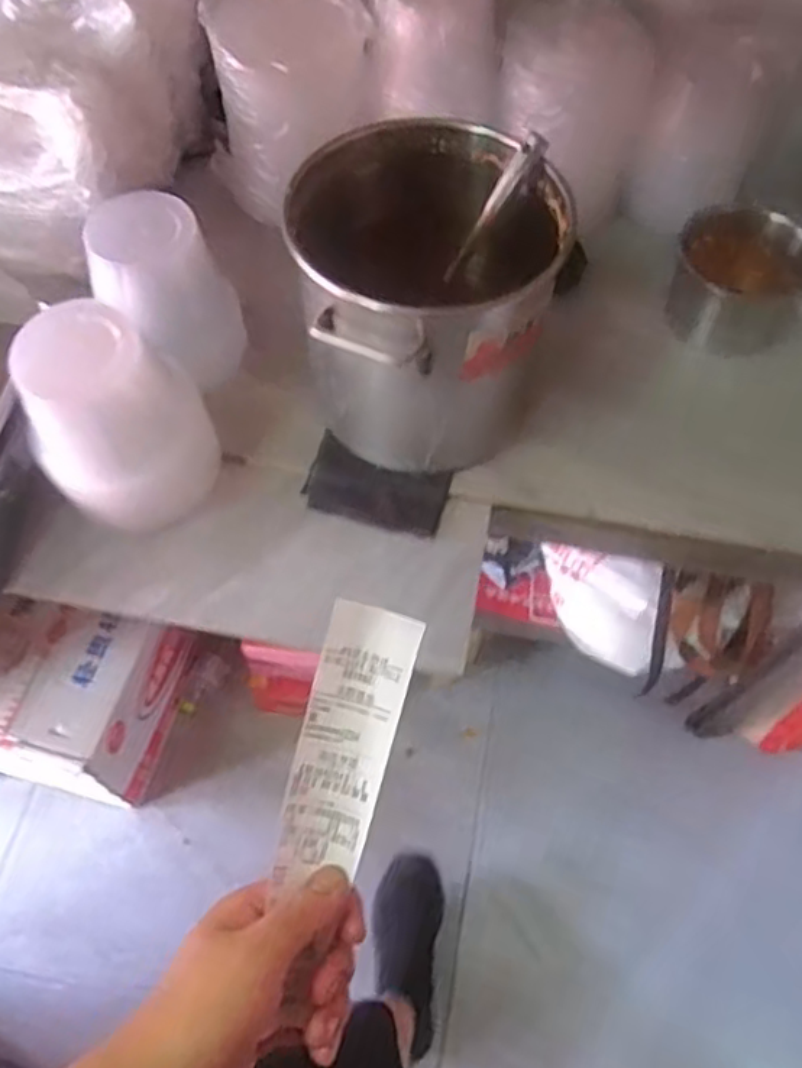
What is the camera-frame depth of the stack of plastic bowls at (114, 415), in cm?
81.0
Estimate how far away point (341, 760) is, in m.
0.468
